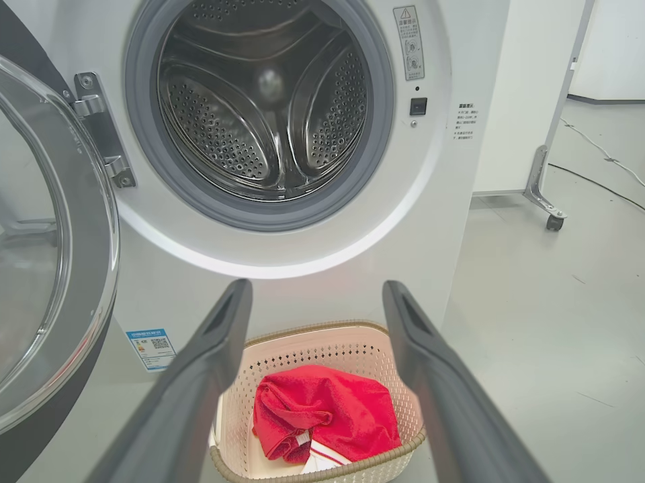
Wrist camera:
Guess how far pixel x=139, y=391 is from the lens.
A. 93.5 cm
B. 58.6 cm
B
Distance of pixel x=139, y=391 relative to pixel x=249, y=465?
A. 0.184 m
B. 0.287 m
B
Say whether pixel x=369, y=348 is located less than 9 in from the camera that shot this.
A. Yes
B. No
B
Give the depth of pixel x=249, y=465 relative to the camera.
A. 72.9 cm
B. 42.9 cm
B
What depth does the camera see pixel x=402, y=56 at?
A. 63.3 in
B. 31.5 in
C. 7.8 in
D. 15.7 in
D
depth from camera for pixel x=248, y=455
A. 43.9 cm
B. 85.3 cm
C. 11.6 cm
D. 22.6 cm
A
